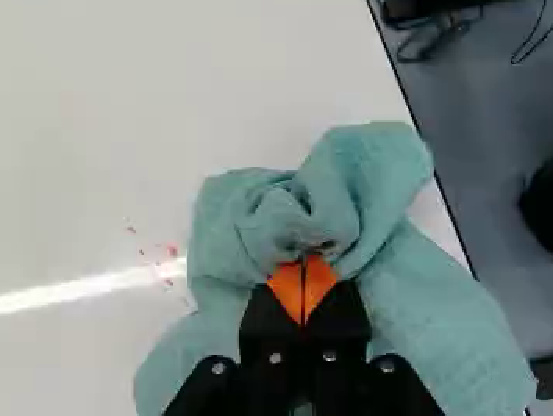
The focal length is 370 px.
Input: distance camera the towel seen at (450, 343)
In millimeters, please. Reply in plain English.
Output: About 162mm.
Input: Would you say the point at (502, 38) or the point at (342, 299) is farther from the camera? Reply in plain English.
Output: The point at (502, 38) is further.
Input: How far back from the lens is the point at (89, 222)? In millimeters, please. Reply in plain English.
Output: Maybe 235mm.
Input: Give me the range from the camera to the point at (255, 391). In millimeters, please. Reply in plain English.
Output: The camera is 117mm from the point at (255, 391).
